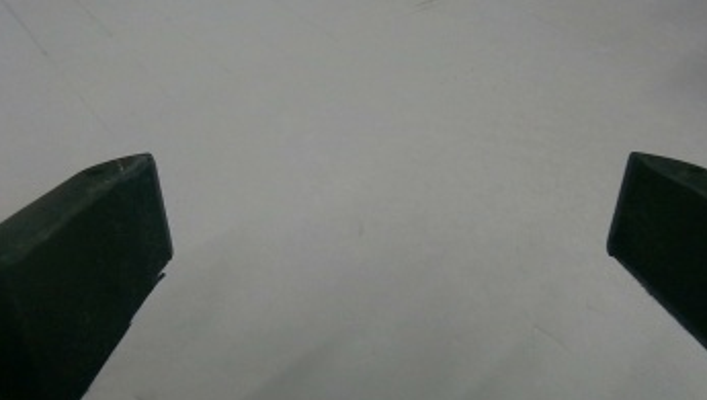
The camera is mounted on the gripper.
(1) Would you say the spot at pixel (199, 200) is behind the spot at pixel (154, 398), depth-wise, from the camera's view? True or false?
Solution: True.
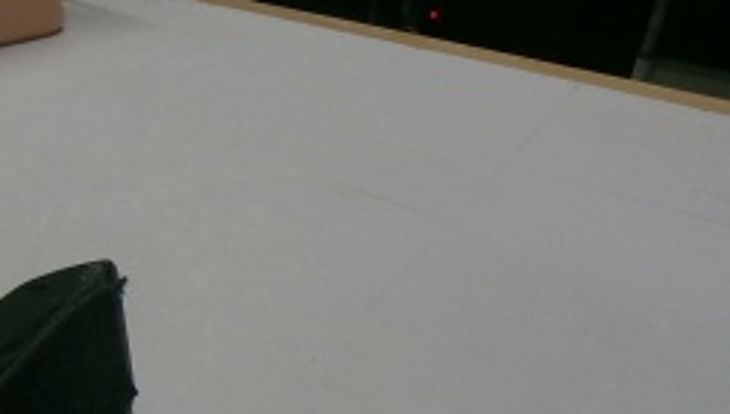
(2) Would you say the spot at pixel (145, 121) is behind the spot at pixel (508, 10), depth-wise, from the camera's view? True or false?
Solution: False.
